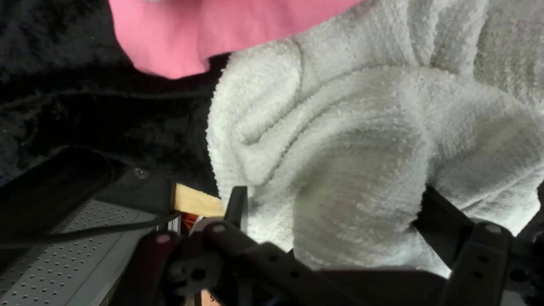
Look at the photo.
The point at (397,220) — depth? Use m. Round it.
Around 0.13 metres

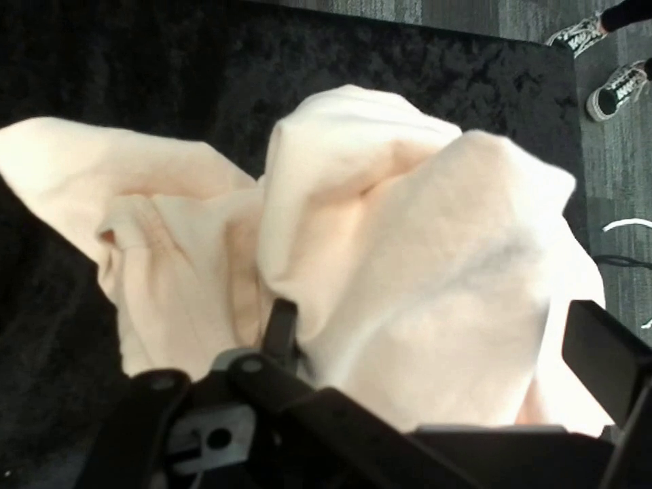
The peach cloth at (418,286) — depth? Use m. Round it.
Around 0.14 metres

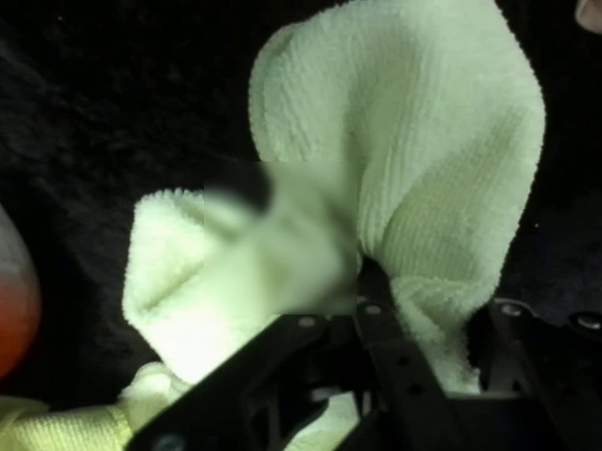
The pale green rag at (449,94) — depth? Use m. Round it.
Around 0.13 metres

